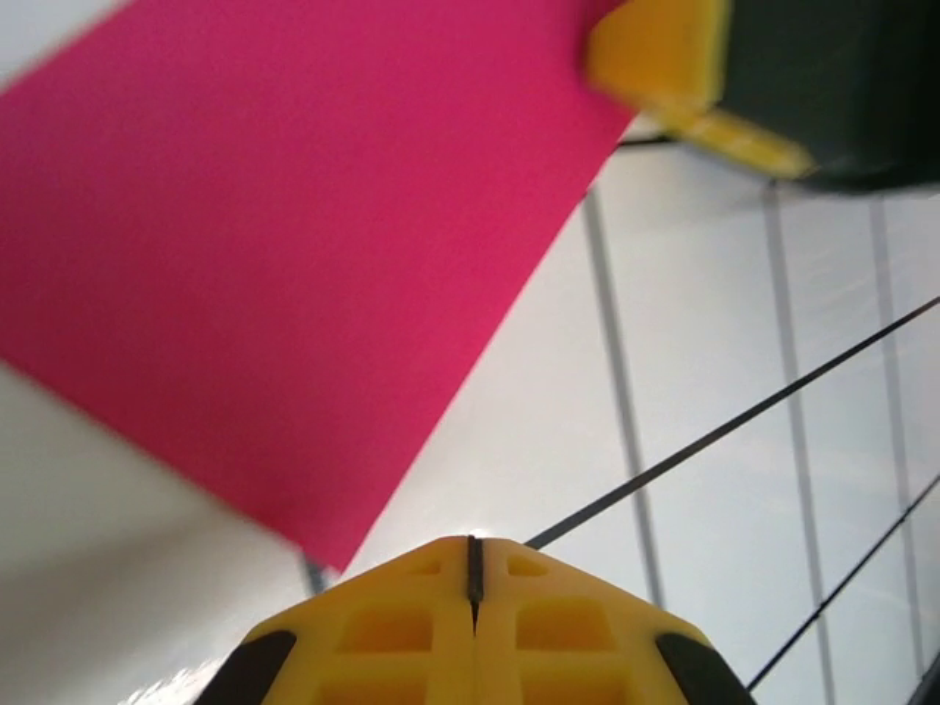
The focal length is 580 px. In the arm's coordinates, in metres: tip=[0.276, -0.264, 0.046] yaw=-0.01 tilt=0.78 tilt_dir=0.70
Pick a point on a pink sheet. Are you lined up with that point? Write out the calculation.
Pink sheet: pixel (282, 209)
Going straight down, the gripper lands at: (366, 516)
Error right in the picture ≈ -0.019 m
Error up in the picture ≈ 0.063 m
Picture right, in the arm's axes = (cos(yaw), sin(yaw)) = (cos(-0.01), sin(-0.01)) = (1.000, -0.010)
Picture up, in the arm's axes = (-sin(yaw), cos(yaw)) = (0.010, 1.000)
Move = error right · picture right + error up · picture up = -0.019 · (1.000, -0.010) + 0.063 · (0.010, 1.000) = (-0.018, 0.063) m
New position = tip + move = (0.276, -0.264) + (-0.018, 0.063) = (0.258, -0.201) m
Distance to move = √((-0.018)² + 0.063²) = 0.066 m
Lined up (within 0.02 m)? 0.066 ≥ 0.02, so no
